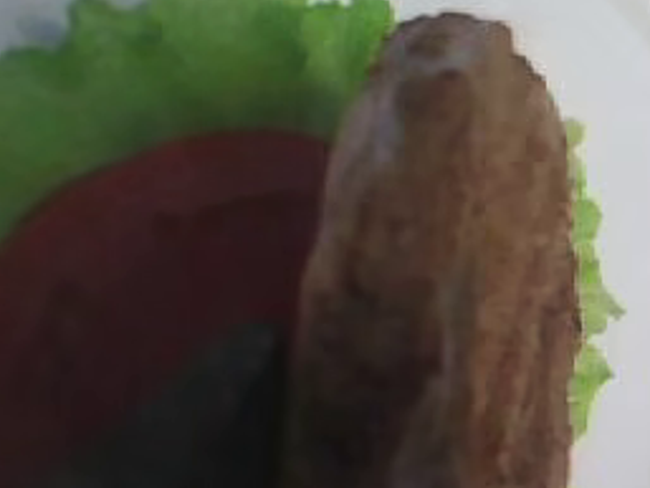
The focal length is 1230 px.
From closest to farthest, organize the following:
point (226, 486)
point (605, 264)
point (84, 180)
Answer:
point (226, 486) → point (84, 180) → point (605, 264)

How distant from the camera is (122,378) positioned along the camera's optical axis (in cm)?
17.5

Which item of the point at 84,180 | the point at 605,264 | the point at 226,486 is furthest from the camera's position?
the point at 605,264

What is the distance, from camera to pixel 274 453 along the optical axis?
112 mm

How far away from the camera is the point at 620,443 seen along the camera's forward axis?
0.806 feet

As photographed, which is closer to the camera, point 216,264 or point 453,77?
point 453,77

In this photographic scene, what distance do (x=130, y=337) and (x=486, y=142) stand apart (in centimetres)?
7.7

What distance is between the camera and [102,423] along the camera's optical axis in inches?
6.88

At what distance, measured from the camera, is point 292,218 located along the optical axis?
0.594 ft

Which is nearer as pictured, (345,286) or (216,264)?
(345,286)

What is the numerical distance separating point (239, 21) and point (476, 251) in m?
0.09

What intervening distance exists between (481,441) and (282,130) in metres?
0.08

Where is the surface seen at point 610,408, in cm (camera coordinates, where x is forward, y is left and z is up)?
(24.4, -5.7, -3.3)

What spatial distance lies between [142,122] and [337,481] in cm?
8.4

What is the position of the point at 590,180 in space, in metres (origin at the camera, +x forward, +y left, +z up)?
(0.236, -0.052, 0.012)

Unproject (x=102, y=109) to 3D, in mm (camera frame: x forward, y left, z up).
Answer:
(181, 31, 19)

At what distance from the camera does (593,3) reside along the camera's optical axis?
0.23 metres

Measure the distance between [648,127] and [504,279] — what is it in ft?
0.44

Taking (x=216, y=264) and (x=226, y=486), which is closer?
(x=226, y=486)

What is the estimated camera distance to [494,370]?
0.377ft

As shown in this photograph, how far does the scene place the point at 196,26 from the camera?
18.4cm

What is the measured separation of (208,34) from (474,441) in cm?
9.3

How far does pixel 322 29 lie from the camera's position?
7.45 inches
